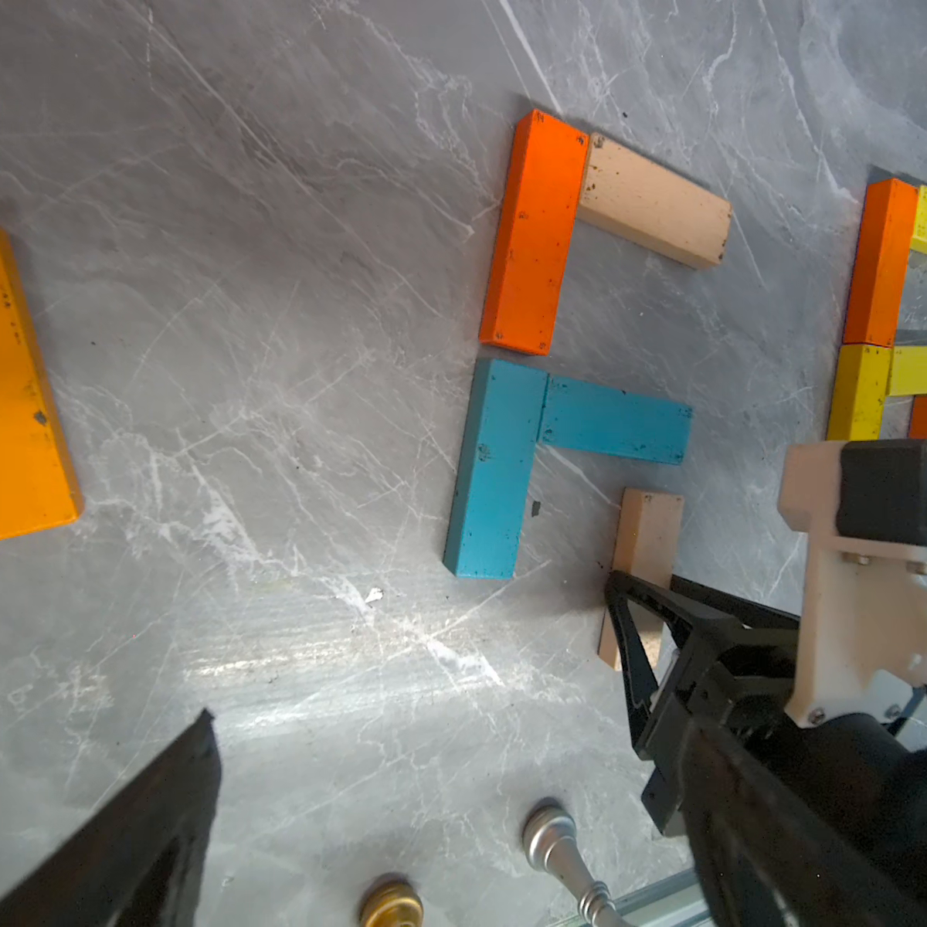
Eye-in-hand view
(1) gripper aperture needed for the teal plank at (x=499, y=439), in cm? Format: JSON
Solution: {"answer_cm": 3.3}
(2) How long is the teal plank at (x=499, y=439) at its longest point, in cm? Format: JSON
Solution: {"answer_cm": 8.8}
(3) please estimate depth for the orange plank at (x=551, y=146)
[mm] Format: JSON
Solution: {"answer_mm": 215}
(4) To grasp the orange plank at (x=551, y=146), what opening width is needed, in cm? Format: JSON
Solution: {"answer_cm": 3.1}
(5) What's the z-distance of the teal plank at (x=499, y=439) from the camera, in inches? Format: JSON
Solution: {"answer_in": 8.8}
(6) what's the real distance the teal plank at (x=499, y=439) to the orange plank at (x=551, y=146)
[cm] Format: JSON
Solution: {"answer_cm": 11.5}
